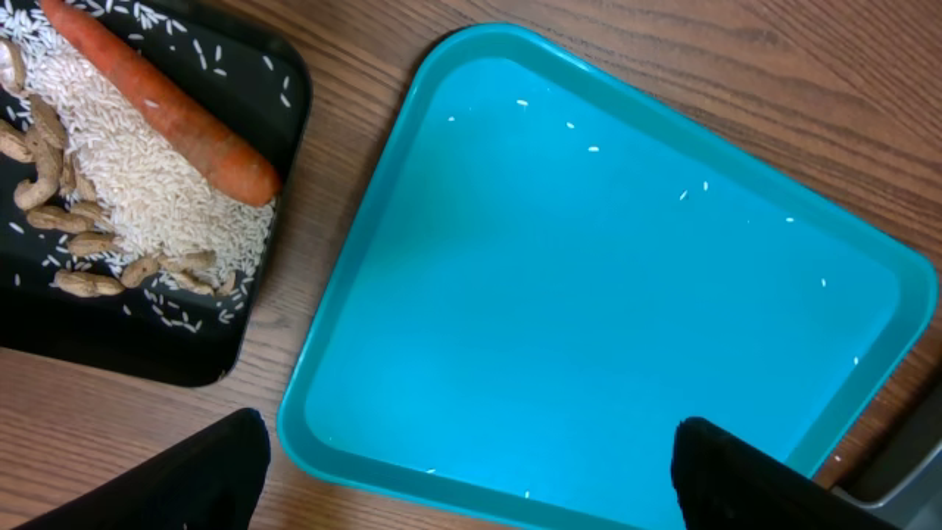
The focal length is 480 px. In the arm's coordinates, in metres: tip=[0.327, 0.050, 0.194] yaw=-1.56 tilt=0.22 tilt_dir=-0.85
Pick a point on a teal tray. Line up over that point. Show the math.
Teal tray: pixel (599, 284)
Where the gripper would land: (415, 219)
Offset right in the picture ≈ 0.120 m
Offset up in the picture ≈ -0.047 m
Picture right, in the arm's axes = (cos(yaw), sin(yaw)) = (cos(-1.56), sin(-1.56)) = (0.011, -1.000)
Picture up, in the arm's axes = (-sin(yaw), cos(yaw)) = (1.000, 0.011)
Move = offset right · picture right + offset up · picture up = 0.120 · (0.011, -1.000) + (-0.047) · (1.000, 0.011) = (-0.046, -0.121) m
Target = tip + move = (0.327, 0.050) + (-0.046, -0.121) = (0.281, -0.071) m
Distance to move = √((-0.046)² + (-0.121)²) = 0.129 m
Lined up before moving (within 0.02 m)? 0.129 ≥ 0.02, so no
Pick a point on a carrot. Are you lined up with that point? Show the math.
Carrot: pixel (230, 164)
Where the gripper would land: (415, 219)
Offset right in the picture ≈ -0.090 m
Offset up in the picture ≈ 0.037 m
Picture right, in the arm's axes = (cos(yaw), sin(yaw)) = (cos(-1.56), sin(-1.56)) = (0.011, -1.000)
Picture up, in the arm's axes = (-sin(yaw), cos(yaw)) = (1.000, 0.011)
Move = offset right · picture right + offset up · picture up = -0.090 · (0.011, -1.000) + 0.037 · (1.000, 0.011) = (0.036, 0.090) m
Target = tip + move = (0.327, 0.050) + (0.036, 0.090) = (0.363, 0.140) m
Distance to move = √(0.036² + 0.090²) = 0.097 m
Lined up (within 0.02 m)? 0.097 ≥ 0.02, so no
